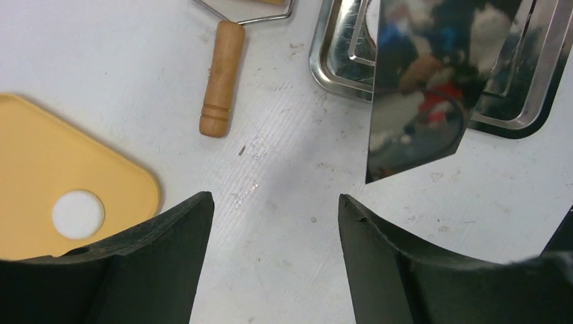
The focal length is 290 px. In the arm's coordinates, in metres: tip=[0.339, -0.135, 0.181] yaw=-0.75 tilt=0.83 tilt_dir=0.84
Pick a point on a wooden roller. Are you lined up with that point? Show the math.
Wooden roller: at (230, 38)
Going straight down, the gripper lands at: (284, 172)
Offset right in the picture: about -0.053 m
Offset up in the picture: about 0.133 m
Picture right, in the arm's axes = (cos(yaw), sin(yaw)) = (cos(-0.75), sin(-0.75)) = (0.732, -0.682)
Picture up, in the arm's axes = (-sin(yaw), cos(yaw)) = (0.682, 0.732)
Move = offset right * picture right + offset up * picture up = -0.053 * (0.732, -0.682) + 0.133 * (0.682, 0.732) = (0.052, 0.134) m
Target = tip + move = (0.339, -0.135) + (0.052, 0.134) = (0.391, -0.001) m
Length of the move = sqrt(0.052^2 + 0.134^2) = 0.144 m
Lined up (within 0.02 m)? 0.144 >= 0.02, so no
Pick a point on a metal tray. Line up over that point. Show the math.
Metal tray: at (516, 100)
Going straight down, the gripper lands at: (284, 172)
Offset right in the picture: about 0.250 m
Offset up in the picture: about 0.080 m
Picture right, in the arm's axes = (cos(yaw), sin(yaw)) = (cos(-0.75), sin(-0.75)) = (0.732, -0.682)
Picture up, in the arm's axes = (-sin(yaw), cos(yaw)) = (0.682, 0.732)
Move = offset right * picture right + offset up * picture up = 0.250 * (0.732, -0.682) + 0.080 * (0.682, 0.732) = (0.238, -0.112) m
Target = tip + move = (0.339, -0.135) + (0.238, -0.112) = (0.577, -0.247) m
Length of the move = sqrt(0.238^2 + (-0.112)^2) = 0.263 m
Lined up before moving (within 0.02 m)? 0.263 >= 0.02, so no
